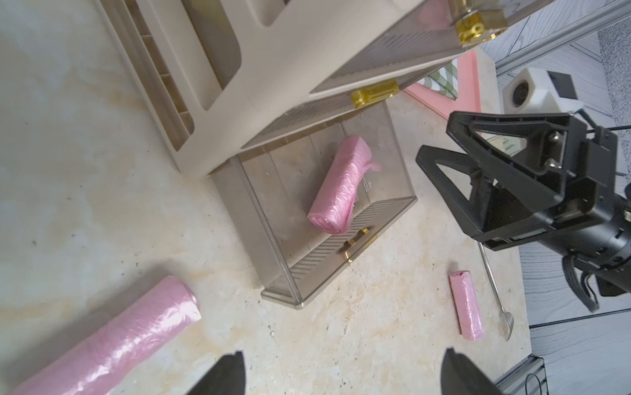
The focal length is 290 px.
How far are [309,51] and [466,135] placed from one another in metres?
0.127

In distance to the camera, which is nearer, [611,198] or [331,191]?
[611,198]

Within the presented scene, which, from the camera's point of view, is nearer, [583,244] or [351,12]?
[351,12]

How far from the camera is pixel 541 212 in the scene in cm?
16.8

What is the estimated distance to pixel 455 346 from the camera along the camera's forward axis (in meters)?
0.444

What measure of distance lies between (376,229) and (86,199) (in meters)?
0.230

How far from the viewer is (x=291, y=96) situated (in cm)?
12.4

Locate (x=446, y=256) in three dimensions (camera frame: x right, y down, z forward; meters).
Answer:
(0.220, 0.093, 0.465)

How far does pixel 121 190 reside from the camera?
21.8 centimetres

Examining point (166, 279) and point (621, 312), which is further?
point (621, 312)

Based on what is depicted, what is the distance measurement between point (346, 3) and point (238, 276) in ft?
0.738

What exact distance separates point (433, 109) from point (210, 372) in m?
0.515

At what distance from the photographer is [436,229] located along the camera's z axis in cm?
45.9

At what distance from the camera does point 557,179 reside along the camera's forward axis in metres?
0.163

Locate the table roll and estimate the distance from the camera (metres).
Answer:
(102,354), 0.179 metres

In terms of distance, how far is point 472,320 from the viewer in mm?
438

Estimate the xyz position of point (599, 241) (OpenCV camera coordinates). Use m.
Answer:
(0.192, 0.027, 0.179)

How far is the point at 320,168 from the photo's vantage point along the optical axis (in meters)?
0.331
